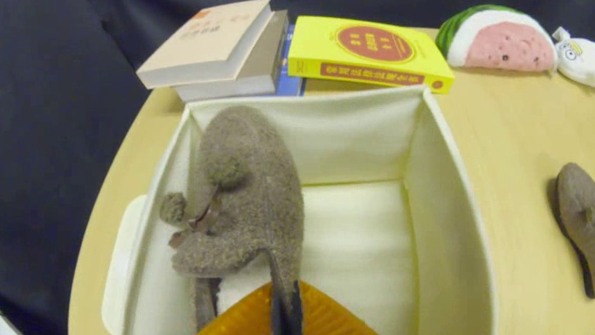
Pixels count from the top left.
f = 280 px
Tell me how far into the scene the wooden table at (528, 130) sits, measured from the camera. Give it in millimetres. 330 mm.
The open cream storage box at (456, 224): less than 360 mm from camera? Yes.
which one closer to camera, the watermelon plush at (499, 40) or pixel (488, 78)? The watermelon plush at (499, 40).
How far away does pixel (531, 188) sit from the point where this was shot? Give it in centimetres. 27.2 cm.
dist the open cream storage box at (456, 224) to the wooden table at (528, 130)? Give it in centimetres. 35.6 cm.
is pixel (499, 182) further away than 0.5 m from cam No.
